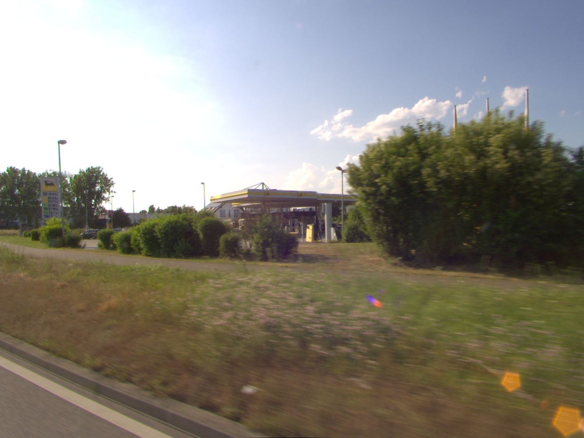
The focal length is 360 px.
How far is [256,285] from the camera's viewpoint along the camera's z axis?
6.07 m

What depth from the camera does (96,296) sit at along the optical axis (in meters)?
6.59

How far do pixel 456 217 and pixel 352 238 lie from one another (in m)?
13.2

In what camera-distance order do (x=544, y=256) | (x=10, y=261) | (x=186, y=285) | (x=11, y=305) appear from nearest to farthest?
1. (x=11, y=305)
2. (x=186, y=285)
3. (x=544, y=256)
4. (x=10, y=261)

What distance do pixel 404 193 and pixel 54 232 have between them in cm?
2830

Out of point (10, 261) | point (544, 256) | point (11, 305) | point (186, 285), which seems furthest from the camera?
point (10, 261)

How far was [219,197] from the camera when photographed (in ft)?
168

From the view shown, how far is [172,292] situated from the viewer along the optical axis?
6503 millimetres

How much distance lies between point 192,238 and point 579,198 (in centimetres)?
1441

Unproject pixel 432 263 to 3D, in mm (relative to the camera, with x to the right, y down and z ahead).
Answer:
(4151, 1263, 10603)

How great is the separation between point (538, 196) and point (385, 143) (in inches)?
157

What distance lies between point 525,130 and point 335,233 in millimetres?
16634

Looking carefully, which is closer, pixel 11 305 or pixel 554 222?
pixel 11 305

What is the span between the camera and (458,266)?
10320mm

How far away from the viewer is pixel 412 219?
1042 centimetres

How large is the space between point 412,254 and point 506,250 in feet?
8.11

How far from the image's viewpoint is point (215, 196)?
5257 cm

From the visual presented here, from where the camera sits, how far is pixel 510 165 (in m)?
8.38

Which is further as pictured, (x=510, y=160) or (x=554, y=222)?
(x=554, y=222)

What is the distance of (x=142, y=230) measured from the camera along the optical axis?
16792mm

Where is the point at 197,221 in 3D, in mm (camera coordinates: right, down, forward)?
(-4489, 123, 16958)

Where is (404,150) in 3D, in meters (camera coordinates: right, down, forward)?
(3.27, -1.91, 10.43)

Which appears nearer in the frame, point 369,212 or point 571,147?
point 571,147
